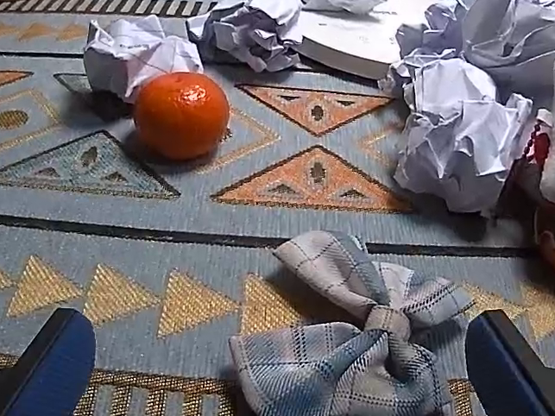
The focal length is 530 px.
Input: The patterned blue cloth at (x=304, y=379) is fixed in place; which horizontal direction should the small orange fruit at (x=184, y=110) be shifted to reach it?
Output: right
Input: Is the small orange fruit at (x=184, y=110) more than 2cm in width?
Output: yes
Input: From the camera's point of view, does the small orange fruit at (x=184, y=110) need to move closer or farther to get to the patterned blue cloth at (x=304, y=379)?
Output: closer
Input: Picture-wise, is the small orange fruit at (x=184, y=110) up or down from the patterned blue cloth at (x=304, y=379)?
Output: up
